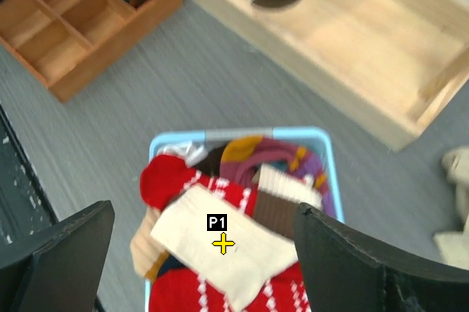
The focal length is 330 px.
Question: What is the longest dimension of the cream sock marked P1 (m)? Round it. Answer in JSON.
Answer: {"result_m": 0.12}

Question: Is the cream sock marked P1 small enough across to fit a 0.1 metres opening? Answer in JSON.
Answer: {"result": true}

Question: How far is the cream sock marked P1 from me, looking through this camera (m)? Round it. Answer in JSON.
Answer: {"result_m": 0.33}

